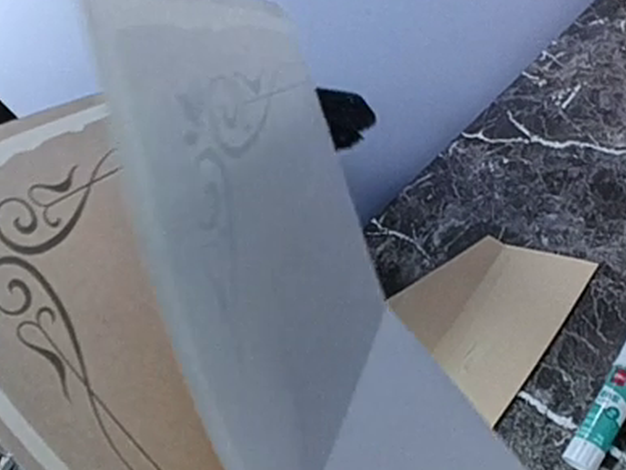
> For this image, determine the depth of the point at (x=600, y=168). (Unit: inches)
Approximately 17.8 inches.
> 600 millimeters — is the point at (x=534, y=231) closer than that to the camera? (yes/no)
Yes
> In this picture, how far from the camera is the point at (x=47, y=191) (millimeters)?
Its depth is about 78 millimeters.
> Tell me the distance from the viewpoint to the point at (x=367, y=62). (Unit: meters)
Roughly 0.683 meters.
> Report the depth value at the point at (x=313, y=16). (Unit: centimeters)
That's 65.2 centimeters.
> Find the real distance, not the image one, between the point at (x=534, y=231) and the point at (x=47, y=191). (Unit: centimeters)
~45.5 centimeters
